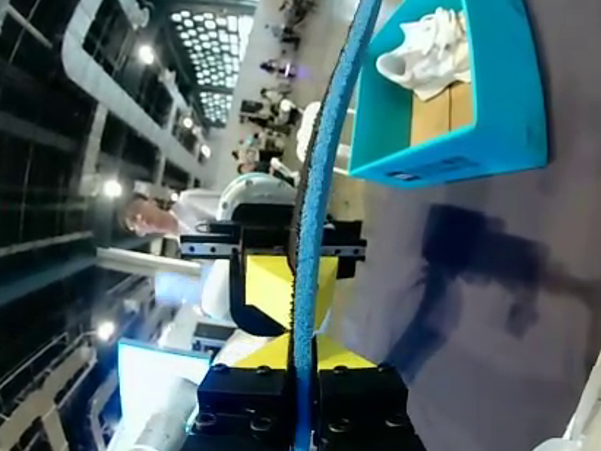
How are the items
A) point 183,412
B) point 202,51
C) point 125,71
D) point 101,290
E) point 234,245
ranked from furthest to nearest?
point 202,51
point 101,290
point 125,71
point 183,412
point 234,245

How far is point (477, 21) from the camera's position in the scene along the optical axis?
25.3 centimetres

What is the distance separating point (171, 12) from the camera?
5.567m

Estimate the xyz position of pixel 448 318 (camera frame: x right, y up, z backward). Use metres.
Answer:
(0.238, -0.151, -0.441)

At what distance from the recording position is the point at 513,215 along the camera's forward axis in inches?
13.29

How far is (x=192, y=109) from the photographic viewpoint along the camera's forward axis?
684.4 centimetres

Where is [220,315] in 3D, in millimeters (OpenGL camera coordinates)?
(-83, -93, -302)

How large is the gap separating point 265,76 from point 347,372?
7.334 meters

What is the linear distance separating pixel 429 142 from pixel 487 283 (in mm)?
214

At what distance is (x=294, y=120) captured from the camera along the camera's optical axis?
14.945ft

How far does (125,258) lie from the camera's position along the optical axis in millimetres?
5505

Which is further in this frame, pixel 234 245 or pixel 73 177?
pixel 73 177

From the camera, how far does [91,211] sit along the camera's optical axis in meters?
5.074

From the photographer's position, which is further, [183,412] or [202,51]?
[202,51]

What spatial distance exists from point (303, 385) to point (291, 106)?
15.173 ft

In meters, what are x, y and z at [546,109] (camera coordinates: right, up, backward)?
(0.313, 0.148, -0.279)

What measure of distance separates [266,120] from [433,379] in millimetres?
6525

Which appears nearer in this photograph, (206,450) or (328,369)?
(206,450)

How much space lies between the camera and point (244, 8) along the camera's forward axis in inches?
226.40

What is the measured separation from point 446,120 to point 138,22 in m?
7.044

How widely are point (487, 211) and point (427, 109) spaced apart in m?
0.281

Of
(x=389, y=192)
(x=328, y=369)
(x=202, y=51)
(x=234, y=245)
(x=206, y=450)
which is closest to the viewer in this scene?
(x=206, y=450)

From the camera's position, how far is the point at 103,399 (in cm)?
461.0
